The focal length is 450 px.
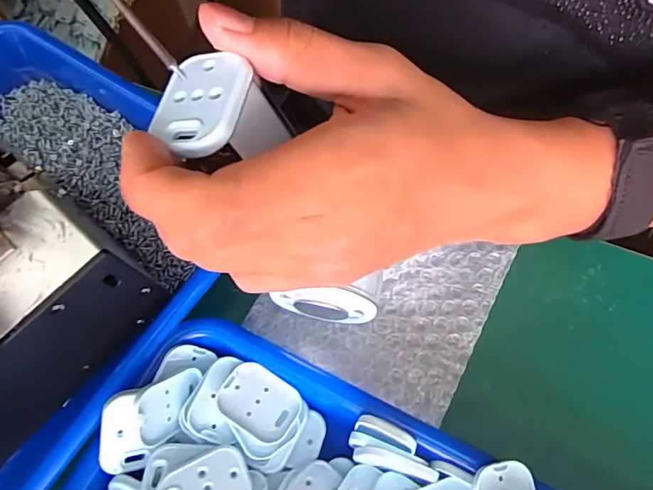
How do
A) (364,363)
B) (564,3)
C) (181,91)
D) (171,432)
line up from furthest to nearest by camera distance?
(364,363)
(171,432)
(564,3)
(181,91)

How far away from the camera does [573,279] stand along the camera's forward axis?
26.6 cm

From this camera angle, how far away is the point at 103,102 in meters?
0.320

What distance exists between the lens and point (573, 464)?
25.6cm

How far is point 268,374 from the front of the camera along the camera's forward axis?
23.6 cm

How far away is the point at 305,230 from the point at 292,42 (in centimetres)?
6.2

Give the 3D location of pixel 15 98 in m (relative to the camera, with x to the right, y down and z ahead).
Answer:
(-0.217, -0.103, 0.332)

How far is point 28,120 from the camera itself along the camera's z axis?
32.1 cm

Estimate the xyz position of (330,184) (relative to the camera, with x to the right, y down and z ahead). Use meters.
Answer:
(0.001, -0.018, 0.131)

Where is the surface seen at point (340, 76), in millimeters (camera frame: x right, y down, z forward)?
(5, -57, 152)

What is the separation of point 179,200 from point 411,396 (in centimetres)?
17.8

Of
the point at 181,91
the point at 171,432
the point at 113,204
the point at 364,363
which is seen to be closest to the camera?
the point at 181,91

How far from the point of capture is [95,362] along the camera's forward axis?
0.797 ft

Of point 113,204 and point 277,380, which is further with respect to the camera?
point 113,204

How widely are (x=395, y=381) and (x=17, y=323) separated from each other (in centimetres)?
17.8

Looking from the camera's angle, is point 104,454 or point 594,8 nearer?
point 594,8

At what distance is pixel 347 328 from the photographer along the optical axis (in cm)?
26.3

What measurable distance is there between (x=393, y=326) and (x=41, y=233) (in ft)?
0.589

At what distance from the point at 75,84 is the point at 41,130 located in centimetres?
4.0

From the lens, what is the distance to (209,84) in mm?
147

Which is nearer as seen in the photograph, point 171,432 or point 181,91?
point 181,91

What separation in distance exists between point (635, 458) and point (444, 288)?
0.154 meters

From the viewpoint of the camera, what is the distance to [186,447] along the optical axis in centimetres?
22.3
